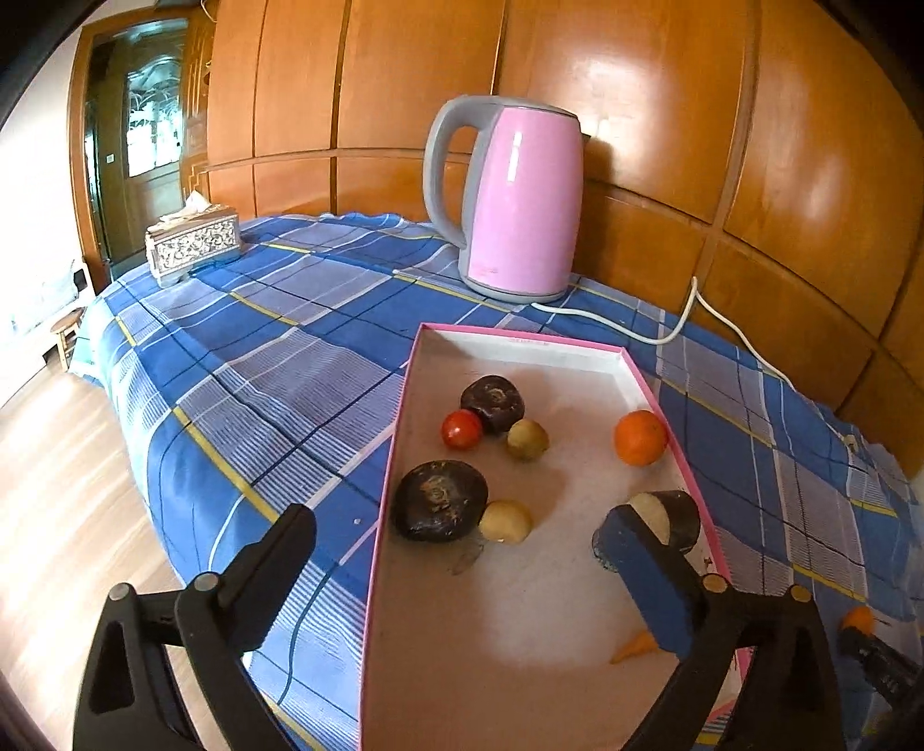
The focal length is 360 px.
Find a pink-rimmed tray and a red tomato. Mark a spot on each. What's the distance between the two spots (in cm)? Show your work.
Pink-rimmed tray: at (398, 439), depth ≈ 20.4 cm
Red tomato: at (462, 429), depth ≈ 21.9 cm
Offset in the image plane ≈ 3.8 cm
Depth offset = 21.9 - 20.4 = 1.5 cm
Total distance = sqrt(offset in the image plane^2 + depth offset^2) = sqrt(3.8^2 + 1.5^2) = 4.1 cm
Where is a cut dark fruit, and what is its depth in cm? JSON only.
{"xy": [664, 512], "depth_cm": 13.5}
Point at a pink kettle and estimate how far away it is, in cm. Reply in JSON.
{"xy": [517, 200], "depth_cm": 33.5}
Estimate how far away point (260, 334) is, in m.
0.323
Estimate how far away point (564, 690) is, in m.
0.122
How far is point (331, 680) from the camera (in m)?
0.131
